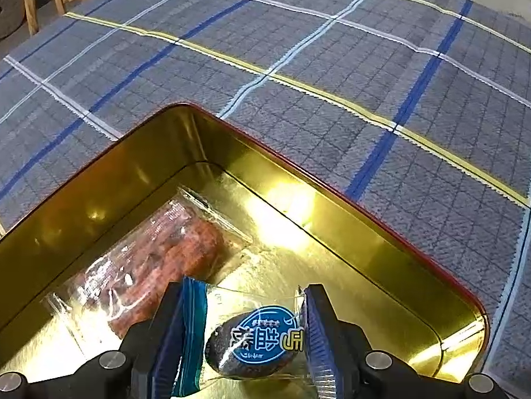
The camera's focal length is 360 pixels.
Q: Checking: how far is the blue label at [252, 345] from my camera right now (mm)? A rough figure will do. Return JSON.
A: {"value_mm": 101}
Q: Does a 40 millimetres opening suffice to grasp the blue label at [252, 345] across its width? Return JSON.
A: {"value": true}
